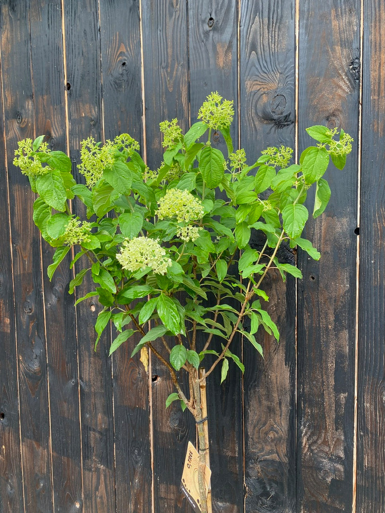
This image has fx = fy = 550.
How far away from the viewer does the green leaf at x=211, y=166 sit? ~1.26 m
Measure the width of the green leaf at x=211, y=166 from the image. ~0.05 m
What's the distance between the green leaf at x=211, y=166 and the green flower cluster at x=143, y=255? ~0.27 m
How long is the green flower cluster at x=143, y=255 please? ~0.11 m
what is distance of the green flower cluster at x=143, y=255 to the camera ~1.17 m
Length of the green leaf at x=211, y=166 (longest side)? ~0.10 m
